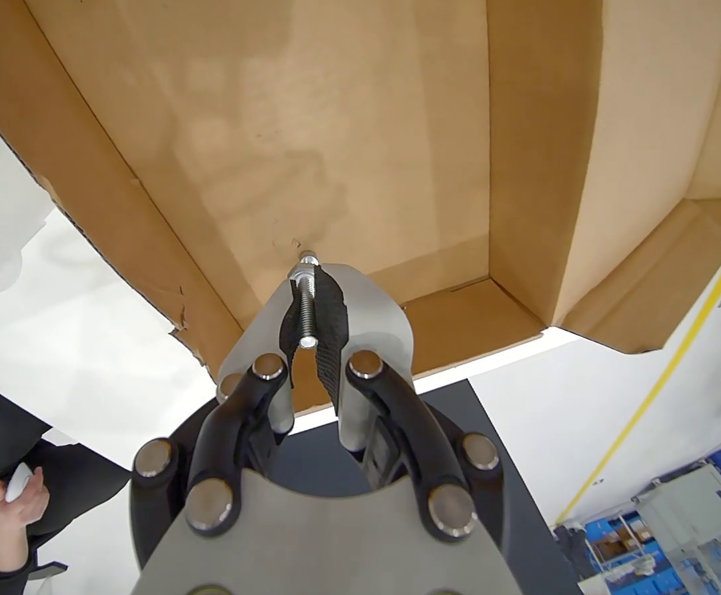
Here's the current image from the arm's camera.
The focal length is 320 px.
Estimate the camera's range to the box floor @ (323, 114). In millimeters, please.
about 165 mm
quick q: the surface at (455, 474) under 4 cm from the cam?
no
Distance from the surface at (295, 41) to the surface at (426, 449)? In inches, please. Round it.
about 7 in
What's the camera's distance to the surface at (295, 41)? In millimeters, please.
about 143 mm
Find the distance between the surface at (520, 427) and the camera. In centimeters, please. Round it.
about 225 cm
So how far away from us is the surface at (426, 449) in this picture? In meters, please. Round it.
about 0.07 m
